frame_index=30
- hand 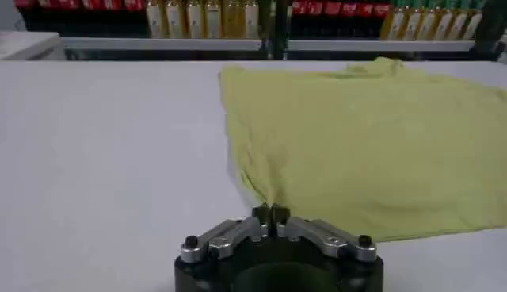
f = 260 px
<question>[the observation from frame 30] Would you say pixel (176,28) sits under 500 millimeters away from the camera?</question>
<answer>no</answer>
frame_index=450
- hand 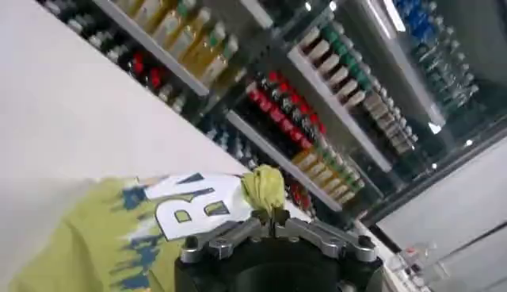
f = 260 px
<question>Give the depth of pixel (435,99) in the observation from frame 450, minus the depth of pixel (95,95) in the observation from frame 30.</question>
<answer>909 millimeters</answer>
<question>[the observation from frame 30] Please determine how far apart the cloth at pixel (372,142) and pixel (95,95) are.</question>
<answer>419 millimeters</answer>
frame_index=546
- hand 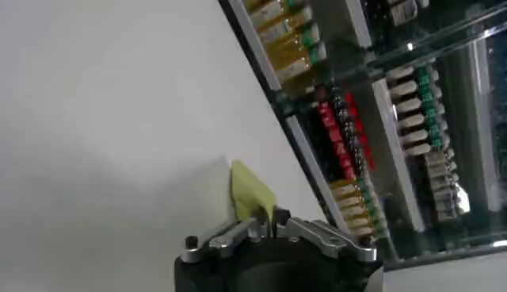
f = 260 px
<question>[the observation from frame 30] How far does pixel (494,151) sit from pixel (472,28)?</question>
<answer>1204 millimeters</answer>
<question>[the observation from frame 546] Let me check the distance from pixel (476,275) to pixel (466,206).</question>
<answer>1425 millimeters</answer>
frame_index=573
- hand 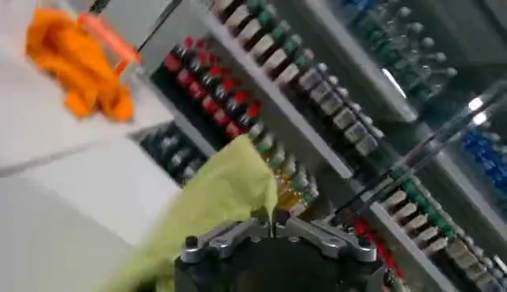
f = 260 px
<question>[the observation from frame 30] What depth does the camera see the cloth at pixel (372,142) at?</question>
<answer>334 millimeters</answer>
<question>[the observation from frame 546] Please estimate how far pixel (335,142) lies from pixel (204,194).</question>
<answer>998 millimeters</answer>
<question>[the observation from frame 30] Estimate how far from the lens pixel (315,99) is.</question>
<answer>432 millimeters</answer>
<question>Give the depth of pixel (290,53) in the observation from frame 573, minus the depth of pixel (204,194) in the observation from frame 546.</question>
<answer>812 millimeters</answer>
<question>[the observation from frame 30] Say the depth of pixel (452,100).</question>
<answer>462 millimeters</answer>
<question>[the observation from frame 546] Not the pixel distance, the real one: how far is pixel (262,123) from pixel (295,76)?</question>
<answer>637 millimeters</answer>
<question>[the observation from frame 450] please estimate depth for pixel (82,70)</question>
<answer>393 millimeters</answer>
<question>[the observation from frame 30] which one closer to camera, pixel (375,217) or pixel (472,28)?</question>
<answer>pixel (375,217)</answer>
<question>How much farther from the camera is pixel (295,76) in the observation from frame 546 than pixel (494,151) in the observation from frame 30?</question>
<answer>686 millimeters</answer>
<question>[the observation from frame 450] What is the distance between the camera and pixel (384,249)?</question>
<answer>1384 millimeters</answer>
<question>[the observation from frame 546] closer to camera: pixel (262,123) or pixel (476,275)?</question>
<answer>pixel (262,123)</answer>
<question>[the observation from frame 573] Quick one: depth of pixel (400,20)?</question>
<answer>1033 millimeters</answer>
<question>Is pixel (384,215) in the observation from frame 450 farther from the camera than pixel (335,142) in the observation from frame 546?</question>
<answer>yes</answer>
